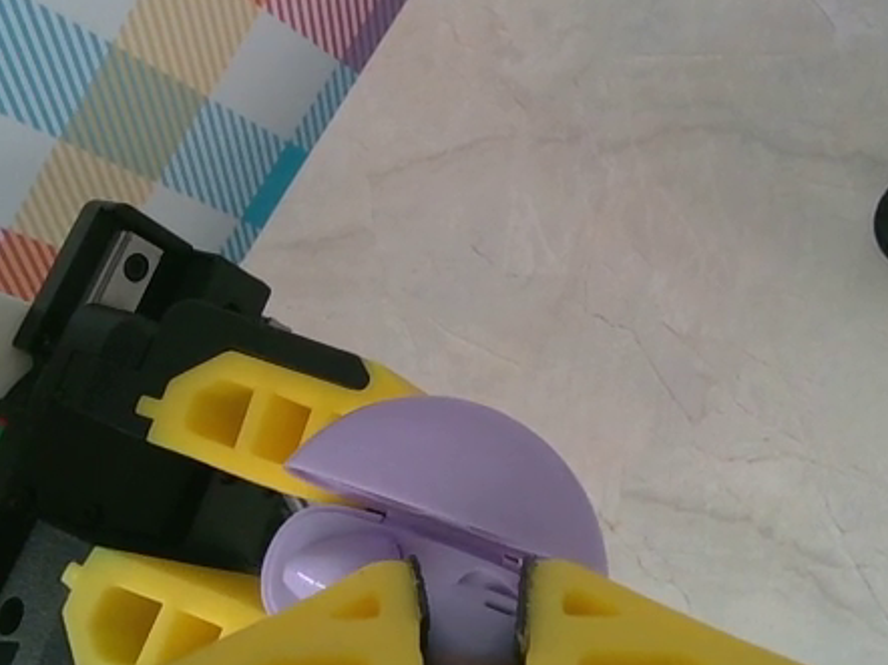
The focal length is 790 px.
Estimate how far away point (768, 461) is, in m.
0.356
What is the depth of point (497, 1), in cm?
57.6
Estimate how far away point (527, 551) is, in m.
0.105
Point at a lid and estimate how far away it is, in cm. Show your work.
Position in the image: (451, 461)
Opposite edges: (328, 426), (591, 507)
Span in the image = √((591 - 328)² + (507 - 426)²) = 275 px
Physical span ≈ 3.8 cm
Depth = focal length · physical span / span in the image = 790 · 3.8 / 275 = 10.9 cm
